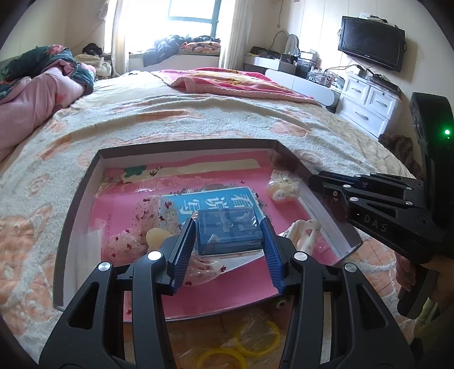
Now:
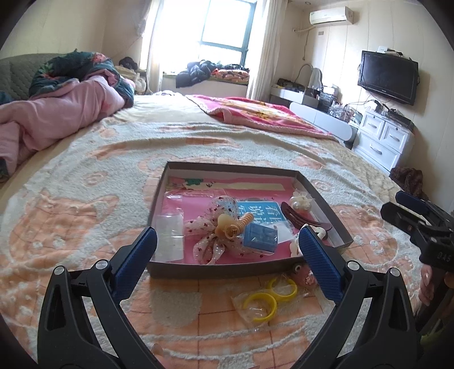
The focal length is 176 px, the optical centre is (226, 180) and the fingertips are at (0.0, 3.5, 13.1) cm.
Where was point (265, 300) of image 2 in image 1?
[230, 356]
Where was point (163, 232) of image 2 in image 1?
[82, 259]
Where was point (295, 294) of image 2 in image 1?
[275, 347]
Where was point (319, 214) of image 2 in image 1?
[312, 202]
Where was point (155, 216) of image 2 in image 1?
[74, 233]
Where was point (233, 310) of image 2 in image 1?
out of view
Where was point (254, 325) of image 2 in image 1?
out of view
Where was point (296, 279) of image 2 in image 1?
[279, 320]
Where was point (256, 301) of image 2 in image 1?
[215, 358]
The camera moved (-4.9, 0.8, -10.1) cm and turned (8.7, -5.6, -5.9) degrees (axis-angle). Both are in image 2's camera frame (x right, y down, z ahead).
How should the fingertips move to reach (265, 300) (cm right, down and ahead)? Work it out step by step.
Match in image 1: (230, 356)
Lens distortion: too large to triangulate
Depth ≈ 15.6 cm
Right of the camera ≈ 4.3 cm
Down from the camera ≈ 13.2 cm
Offset = (right, down, depth) − fingertips = (4.3, 13.2, 15.6) − (0.0, 3.5, 13.1) = (4.3, 9.7, 2.5) cm
Between the fingers? no
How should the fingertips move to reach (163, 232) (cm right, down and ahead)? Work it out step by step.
Match in image 1: (82, 259)
Lens distortion: too large to triangulate
Depth ≈ 21.1 cm
Right of the camera ≈ -8.2 cm
Down from the camera ≈ 6.8 cm
Offset = (right, down, depth) − fingertips = (-8.2, 6.8, 21.1) − (0.0, 3.5, 13.1) = (-8.2, 3.3, 8.0) cm
Between the fingers? no
